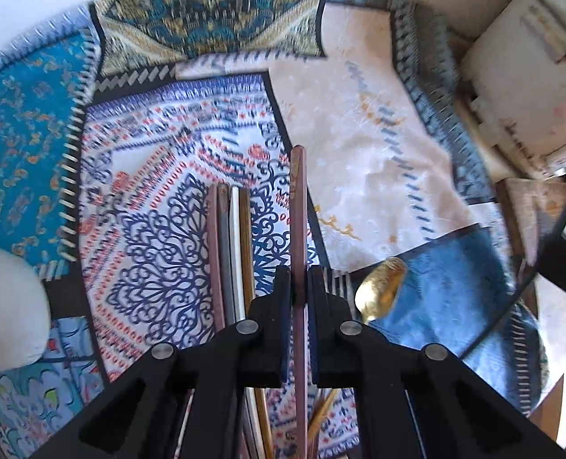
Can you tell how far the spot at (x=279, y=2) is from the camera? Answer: That's 0.210 metres.
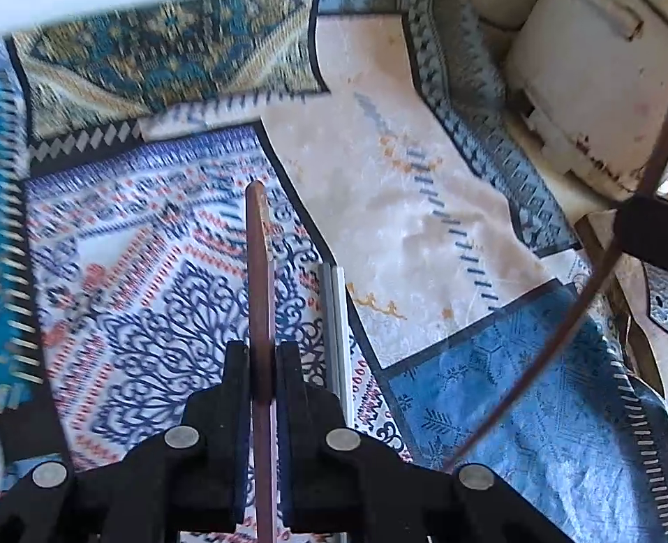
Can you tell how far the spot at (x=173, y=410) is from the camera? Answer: That's 0.195 metres.
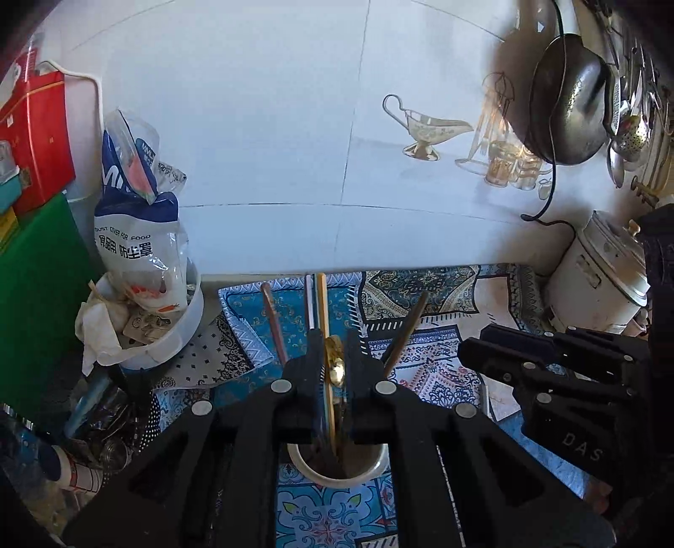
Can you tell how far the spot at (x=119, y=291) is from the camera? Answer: That's 0.284 metres.
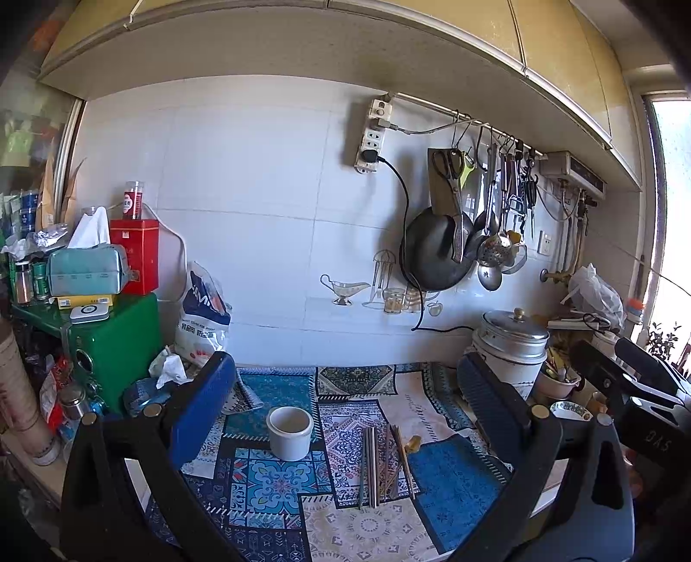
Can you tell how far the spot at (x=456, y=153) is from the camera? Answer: That's 0.579 metres.
